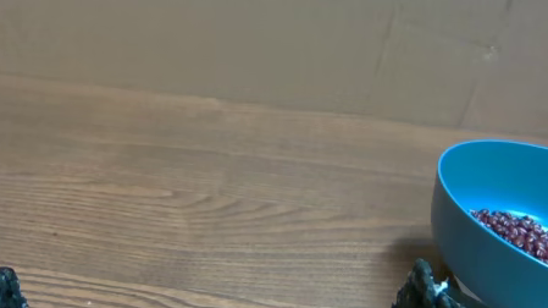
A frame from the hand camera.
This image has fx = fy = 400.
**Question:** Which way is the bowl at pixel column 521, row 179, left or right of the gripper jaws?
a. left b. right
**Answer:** b. right

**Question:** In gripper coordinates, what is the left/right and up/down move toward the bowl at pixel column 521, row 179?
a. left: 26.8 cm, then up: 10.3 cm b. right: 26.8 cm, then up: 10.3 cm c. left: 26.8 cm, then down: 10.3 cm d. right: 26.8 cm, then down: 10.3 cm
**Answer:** d. right: 26.8 cm, then down: 10.3 cm

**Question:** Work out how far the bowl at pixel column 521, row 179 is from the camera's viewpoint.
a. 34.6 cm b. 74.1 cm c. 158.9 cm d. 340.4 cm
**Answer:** a. 34.6 cm

